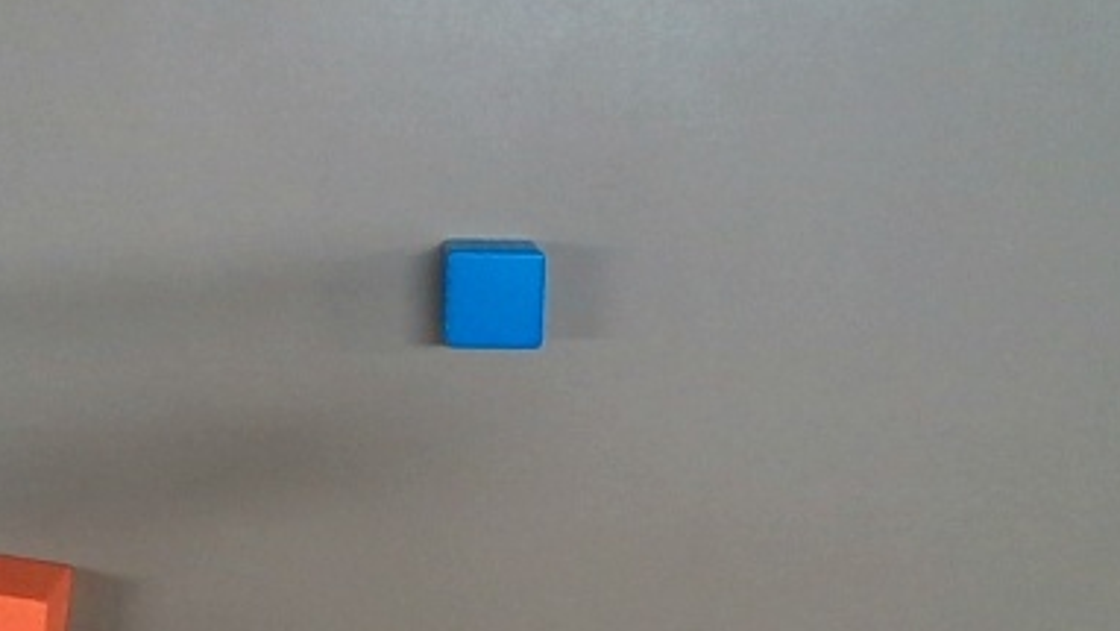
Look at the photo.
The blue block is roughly 5 cm across.
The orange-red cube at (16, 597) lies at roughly 60 cm from the camera.
